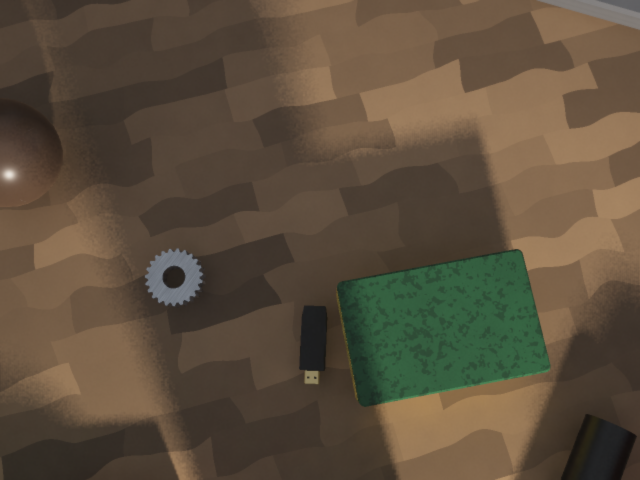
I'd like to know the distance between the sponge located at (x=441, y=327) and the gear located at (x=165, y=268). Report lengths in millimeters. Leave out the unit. 148
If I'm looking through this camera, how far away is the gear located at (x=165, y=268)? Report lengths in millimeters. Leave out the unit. 338
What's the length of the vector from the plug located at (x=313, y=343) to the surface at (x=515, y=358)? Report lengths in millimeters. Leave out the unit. 102
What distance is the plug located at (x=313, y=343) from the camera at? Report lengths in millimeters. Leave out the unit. 332
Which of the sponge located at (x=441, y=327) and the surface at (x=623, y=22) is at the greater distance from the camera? surface at (x=623, y=22)
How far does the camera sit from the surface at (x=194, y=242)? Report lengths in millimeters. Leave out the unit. 351
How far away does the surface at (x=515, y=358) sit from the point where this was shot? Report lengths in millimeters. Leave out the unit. 305
